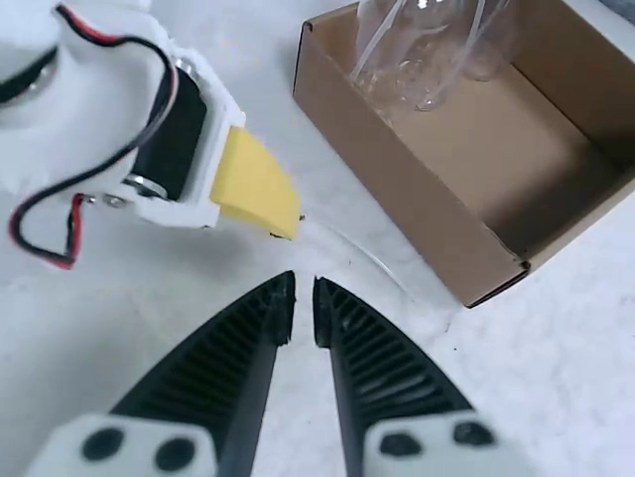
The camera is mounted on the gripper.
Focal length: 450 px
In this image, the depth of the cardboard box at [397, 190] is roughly 23cm.
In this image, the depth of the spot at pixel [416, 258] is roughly 24cm.
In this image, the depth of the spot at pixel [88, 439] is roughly 7cm.
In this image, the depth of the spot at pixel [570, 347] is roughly 24cm.
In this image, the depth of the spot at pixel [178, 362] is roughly 10cm.
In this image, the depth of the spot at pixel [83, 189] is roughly 11cm.
